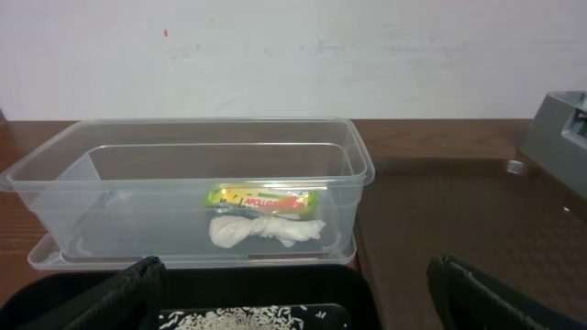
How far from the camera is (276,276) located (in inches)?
9.84

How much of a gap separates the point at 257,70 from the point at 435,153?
1.150 ft

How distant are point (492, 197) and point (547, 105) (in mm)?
207

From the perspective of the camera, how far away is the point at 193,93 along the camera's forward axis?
0.580 m

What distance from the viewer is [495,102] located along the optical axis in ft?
1.988

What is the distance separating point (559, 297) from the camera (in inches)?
10.47

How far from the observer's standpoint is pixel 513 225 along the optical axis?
13.64 inches

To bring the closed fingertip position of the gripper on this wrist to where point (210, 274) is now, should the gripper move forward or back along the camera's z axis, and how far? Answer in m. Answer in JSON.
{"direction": "forward", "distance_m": 0.148}

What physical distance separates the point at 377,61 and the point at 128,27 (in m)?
0.451

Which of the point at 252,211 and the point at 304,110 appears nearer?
the point at 252,211

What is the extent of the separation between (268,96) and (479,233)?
1.383 ft

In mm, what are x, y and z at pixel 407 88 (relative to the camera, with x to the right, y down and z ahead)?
(221, -153, 587)

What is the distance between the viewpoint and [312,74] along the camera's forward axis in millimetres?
568

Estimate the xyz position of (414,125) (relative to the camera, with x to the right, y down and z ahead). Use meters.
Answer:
(0.237, -0.081, 0.597)

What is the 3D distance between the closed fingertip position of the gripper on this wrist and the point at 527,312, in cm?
6.0

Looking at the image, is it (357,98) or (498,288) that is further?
(357,98)

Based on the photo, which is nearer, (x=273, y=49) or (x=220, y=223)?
(x=220, y=223)

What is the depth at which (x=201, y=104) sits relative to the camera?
0.593 meters

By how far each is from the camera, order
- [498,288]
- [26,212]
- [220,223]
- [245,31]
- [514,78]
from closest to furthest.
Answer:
[498,288], [220,223], [26,212], [245,31], [514,78]

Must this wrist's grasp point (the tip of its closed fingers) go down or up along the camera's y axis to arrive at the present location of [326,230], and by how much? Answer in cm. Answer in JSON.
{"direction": "down", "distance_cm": 3.0}

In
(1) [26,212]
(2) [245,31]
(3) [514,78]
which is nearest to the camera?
(1) [26,212]

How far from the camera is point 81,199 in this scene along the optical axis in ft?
0.820

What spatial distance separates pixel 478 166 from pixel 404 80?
21.9 cm

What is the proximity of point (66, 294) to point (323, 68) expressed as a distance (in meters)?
0.494

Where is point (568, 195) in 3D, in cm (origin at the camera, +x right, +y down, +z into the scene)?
(36.7, 4.1, 39.7)

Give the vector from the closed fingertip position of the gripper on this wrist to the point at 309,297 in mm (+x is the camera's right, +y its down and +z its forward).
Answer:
(13, 80, 161)

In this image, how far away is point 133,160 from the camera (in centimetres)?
37.3
